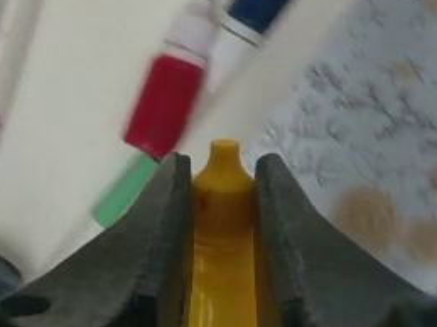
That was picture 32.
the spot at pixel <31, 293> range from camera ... 82 mm
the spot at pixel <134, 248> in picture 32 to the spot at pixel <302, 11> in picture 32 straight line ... 131 mm
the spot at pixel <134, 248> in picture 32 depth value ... 95 mm
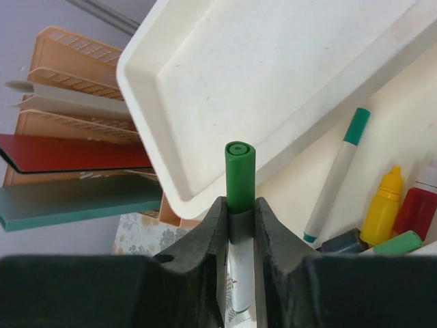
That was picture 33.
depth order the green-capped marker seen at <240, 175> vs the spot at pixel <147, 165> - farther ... the spot at pixel <147, 165>
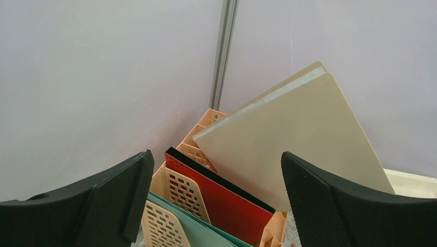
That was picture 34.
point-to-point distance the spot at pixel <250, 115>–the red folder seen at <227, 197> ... 162 mm
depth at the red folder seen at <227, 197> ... 420 mm
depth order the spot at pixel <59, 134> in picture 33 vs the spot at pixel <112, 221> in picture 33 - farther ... the spot at pixel <112, 221> in picture 33
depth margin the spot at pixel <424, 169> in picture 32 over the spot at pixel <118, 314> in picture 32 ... 357 mm
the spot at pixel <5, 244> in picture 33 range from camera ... 689 mm
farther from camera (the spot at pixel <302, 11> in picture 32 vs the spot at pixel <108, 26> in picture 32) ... the spot at pixel <108, 26> in picture 32
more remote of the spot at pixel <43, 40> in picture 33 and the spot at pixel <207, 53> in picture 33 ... the spot at pixel <43, 40> in picture 33
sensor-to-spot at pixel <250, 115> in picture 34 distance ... 389 mm
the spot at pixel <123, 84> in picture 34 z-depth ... 390 mm
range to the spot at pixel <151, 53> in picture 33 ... 312 mm
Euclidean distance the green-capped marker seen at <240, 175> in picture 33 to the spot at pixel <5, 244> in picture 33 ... 766 mm
